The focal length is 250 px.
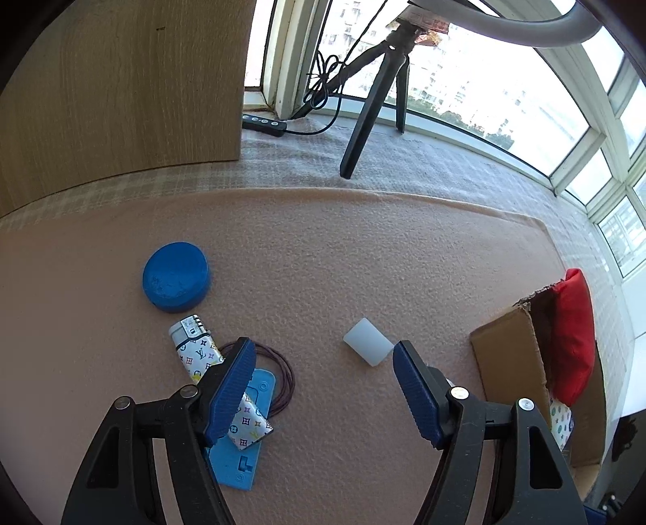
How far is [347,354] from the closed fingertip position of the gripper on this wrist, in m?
0.03

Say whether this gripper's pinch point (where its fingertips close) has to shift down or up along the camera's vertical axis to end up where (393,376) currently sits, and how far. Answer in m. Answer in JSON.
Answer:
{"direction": "down", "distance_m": 0.032}

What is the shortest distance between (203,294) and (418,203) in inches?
8.81

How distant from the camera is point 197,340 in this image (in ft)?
0.40

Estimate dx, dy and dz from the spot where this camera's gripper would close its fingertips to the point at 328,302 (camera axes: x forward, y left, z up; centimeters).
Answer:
(3.9, -0.2, 1.6)

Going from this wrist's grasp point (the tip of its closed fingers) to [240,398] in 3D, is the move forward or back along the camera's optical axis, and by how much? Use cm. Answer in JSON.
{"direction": "back", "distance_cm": 3.9}

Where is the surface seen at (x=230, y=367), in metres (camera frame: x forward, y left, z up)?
(0.090, 0.038, -0.036)

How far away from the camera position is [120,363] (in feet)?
0.37

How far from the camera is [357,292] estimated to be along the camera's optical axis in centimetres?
17.8

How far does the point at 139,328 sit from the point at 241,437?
3.78 inches

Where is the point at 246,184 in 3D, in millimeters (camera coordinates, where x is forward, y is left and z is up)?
(209, 72, 82)

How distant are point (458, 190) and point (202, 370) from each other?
0.35 m

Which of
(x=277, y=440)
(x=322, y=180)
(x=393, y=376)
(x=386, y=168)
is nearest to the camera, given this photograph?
(x=277, y=440)

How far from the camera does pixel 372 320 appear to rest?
17.0 cm

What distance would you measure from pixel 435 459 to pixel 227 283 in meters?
0.19

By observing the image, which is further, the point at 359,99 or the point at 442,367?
the point at 359,99

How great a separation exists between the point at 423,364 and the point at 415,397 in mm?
14

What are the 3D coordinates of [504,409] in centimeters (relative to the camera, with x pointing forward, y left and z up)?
(6.3, -6.5, -4.8)

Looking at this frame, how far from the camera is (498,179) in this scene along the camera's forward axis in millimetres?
381

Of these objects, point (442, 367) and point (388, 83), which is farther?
point (388, 83)

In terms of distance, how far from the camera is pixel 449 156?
353 millimetres

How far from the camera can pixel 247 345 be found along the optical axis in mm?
108

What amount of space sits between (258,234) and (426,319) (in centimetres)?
14.4

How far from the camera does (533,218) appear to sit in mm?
343

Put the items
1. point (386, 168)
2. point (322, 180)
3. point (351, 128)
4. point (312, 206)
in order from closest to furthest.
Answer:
point (312, 206)
point (322, 180)
point (386, 168)
point (351, 128)

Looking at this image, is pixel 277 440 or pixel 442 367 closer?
pixel 277 440

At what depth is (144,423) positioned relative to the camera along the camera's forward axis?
0.06m
